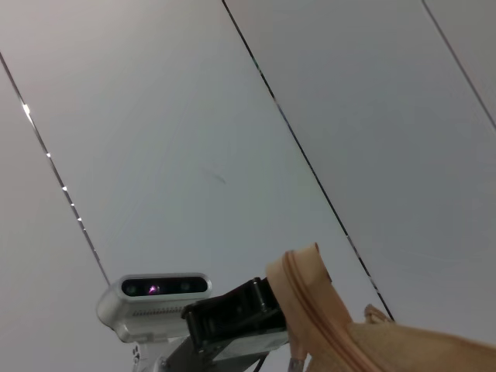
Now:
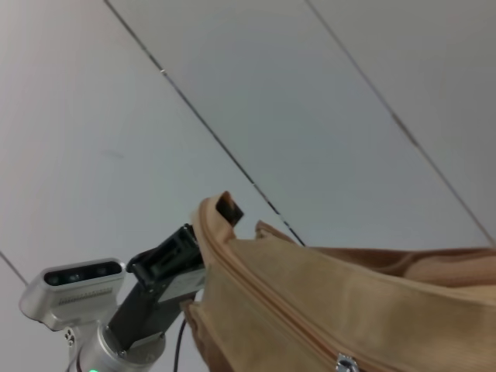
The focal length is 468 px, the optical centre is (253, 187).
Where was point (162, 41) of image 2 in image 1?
[289, 76]
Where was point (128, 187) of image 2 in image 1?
[223, 211]
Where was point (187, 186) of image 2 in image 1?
[280, 223]
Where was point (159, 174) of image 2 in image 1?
[255, 205]
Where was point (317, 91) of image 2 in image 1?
[442, 155]
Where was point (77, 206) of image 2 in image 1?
[172, 218]
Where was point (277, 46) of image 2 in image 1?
[407, 102]
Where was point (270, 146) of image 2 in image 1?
[375, 201]
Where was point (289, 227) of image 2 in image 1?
[378, 292]
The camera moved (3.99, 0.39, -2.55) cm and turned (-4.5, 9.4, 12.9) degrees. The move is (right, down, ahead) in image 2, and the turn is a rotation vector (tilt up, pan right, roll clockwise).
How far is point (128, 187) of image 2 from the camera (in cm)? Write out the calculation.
Match in image 1: (223, 211)
Lens distortion: small
Without the rotation = (223, 211) rotated by (4.5, -9.4, -12.9) degrees = (147, 190)
Disparity in x = 147 − 128 = 19 px
Pixels from centre = 147 − 253 = -106 px
Depth = (focal length × move right − pixels from centre × move ahead) / disparity = (468 × 3.99 − (-106) × (-2.55)) / 19 = (1867.32 − 270.3) / 19 = 1597.02 / 19 = 84.1 cm
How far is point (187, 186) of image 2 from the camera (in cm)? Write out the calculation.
Match in image 1: (280, 223)
Lens distortion: small
Without the rotation = (280, 223) rotated by (4.5, -9.4, -12.9) degrees = (207, 188)
Disparity in x = 207 − 187 = 20 px
Pixels from centre = 207 − 253 = -46 px
Depth = (focal length × move right − pixels from centre × move ahead) / disparity = (468 × 3.99 − (-46) × (-2.55)) / 20 = (1867.32 − 117.3) / 20 = 1750.02 / 20 = 87.5 cm
